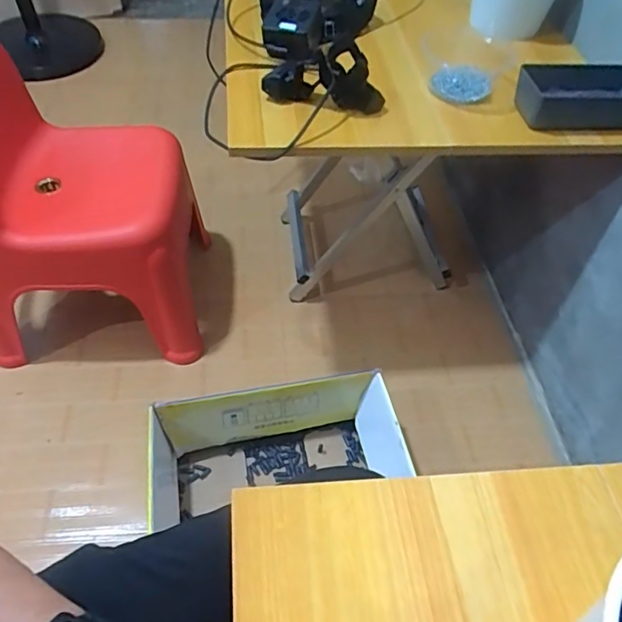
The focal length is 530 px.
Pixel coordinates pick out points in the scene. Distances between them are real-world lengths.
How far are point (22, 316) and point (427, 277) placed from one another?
3.039ft

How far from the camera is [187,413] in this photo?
83.8 cm

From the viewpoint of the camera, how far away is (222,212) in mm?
1364

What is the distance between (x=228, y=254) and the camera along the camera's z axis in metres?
1.27

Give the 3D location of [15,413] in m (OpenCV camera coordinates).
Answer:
(-0.567, 0.196, 0.991)

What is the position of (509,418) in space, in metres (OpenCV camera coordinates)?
(0.396, 0.216, 1.060)

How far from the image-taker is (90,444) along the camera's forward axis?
37.15 inches

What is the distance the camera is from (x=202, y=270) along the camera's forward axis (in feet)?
3.98

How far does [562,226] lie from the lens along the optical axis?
99.4cm

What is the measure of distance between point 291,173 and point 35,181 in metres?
0.71

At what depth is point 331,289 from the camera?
124.1cm

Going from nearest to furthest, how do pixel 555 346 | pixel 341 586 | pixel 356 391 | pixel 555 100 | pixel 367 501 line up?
pixel 341 586
pixel 367 501
pixel 555 100
pixel 356 391
pixel 555 346

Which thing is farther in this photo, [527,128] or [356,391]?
[356,391]

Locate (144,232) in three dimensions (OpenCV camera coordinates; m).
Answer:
(-0.277, -0.130, 0.878)

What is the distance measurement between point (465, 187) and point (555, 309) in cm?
47.1

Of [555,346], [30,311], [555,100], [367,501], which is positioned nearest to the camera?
[367,501]

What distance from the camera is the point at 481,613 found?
1.178 ft

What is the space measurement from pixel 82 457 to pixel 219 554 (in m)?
0.64

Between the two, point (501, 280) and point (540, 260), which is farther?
point (501, 280)

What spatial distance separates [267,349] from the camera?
1.12 meters

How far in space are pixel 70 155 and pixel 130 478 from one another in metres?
0.60

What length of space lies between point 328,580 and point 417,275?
98.8 centimetres

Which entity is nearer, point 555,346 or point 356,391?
point 356,391
